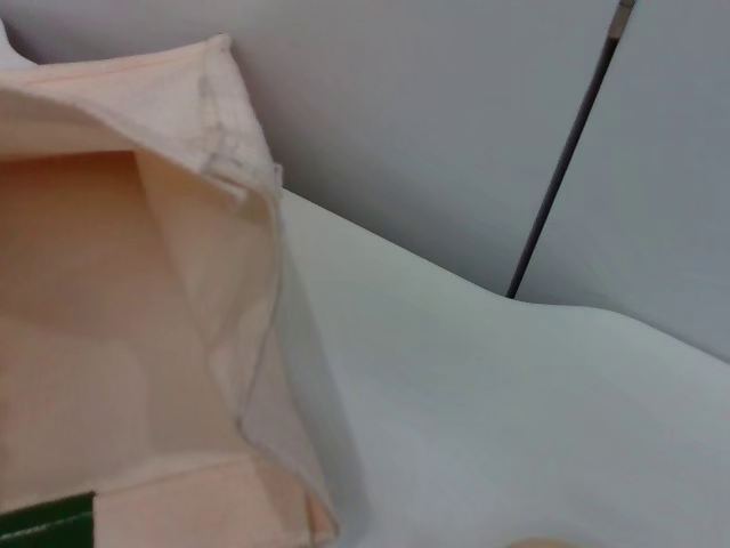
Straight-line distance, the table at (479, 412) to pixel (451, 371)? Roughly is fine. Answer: About 2 centimeters, straight-line.
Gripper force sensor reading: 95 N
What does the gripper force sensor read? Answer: The gripper force sensor reads 95 N.
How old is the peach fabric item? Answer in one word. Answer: Unknown
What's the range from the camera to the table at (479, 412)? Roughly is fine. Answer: The depth is 28 centimeters.
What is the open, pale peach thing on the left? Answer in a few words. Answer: A fabric bag or bin
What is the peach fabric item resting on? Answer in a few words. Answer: A pale, smooth surface
